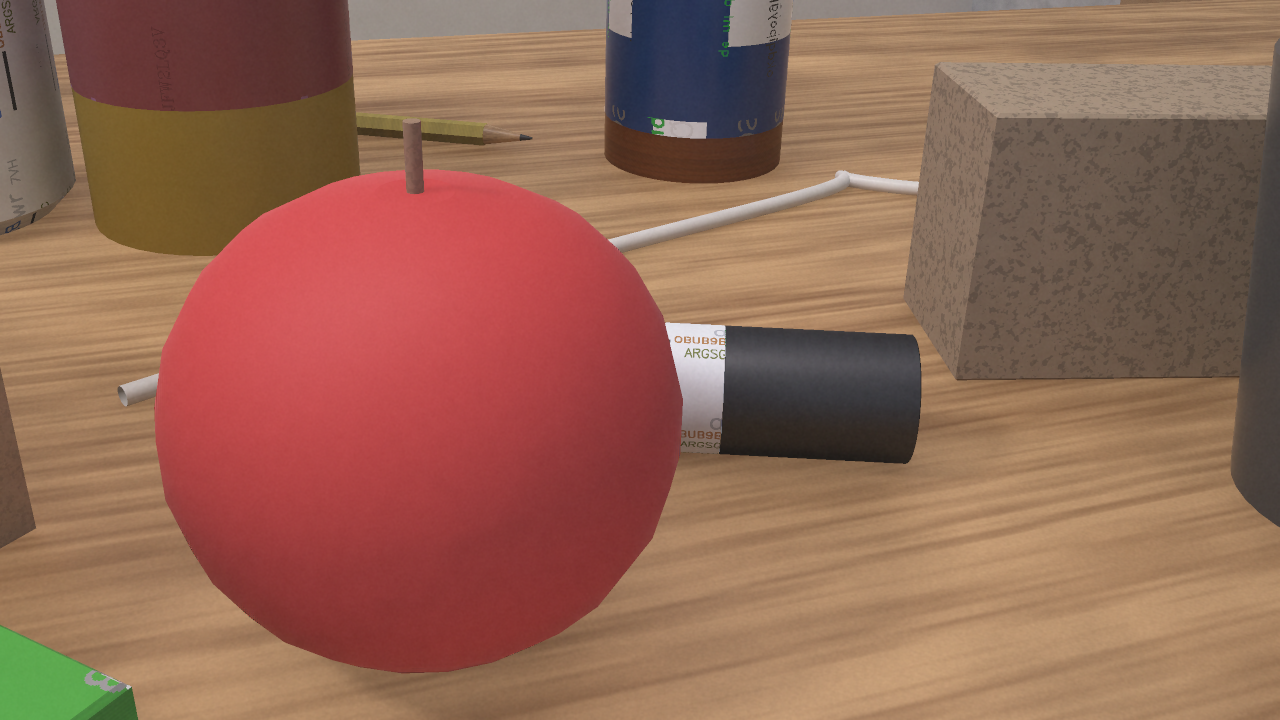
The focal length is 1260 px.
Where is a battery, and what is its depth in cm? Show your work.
Location: (797, 392)
Opposite edges: (788, 457), (794, 329)
Apparent span = √((794 − 788)² + (457 − 329)²) = 128 px
Actual span ≈ 2.5 cm
Distance = focal length × actual span / apparent span = 1260 × 2.5 / 128 = 24.6 cm
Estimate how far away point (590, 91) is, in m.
0.506
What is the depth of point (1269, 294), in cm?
22.9
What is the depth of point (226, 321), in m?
0.165
